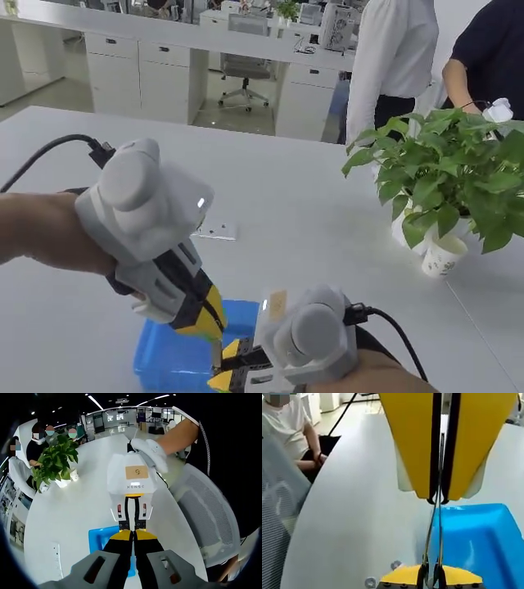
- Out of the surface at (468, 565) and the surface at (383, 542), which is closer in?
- the surface at (468, 565)
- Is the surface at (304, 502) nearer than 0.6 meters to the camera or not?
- yes
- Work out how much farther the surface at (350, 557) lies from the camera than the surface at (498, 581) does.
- approximately 0.058 meters
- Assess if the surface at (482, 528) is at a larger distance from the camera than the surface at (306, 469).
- no
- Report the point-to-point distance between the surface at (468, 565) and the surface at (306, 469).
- approximately 0.811 meters
